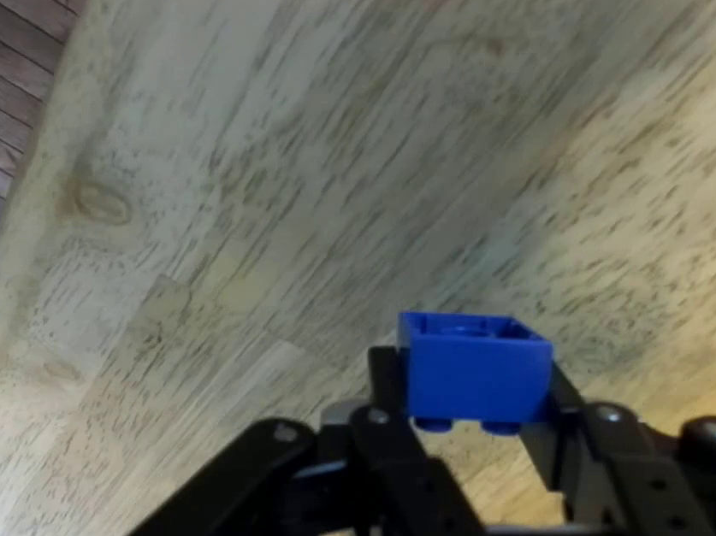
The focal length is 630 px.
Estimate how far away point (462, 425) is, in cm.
21.4
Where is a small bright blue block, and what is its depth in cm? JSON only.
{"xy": [476, 358], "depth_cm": 13.8}
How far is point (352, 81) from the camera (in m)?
0.14
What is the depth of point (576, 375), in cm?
19.7
